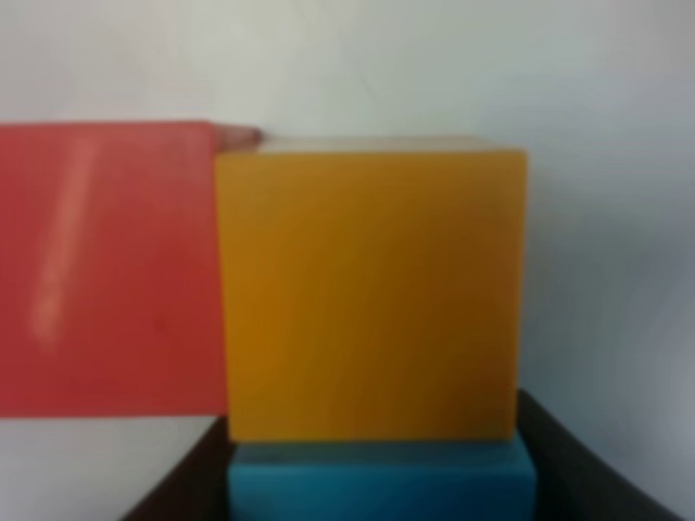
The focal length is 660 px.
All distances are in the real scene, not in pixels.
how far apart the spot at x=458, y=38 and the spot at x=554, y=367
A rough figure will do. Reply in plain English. That's roughly 68 mm.
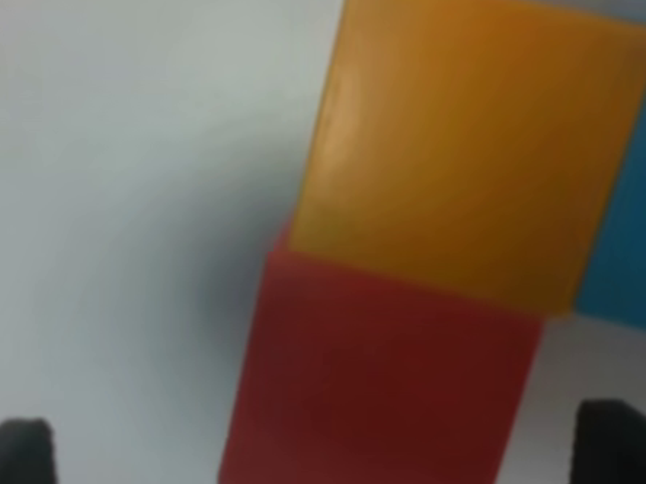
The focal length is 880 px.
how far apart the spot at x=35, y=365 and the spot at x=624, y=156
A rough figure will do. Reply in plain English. That's roughly 122 mm.
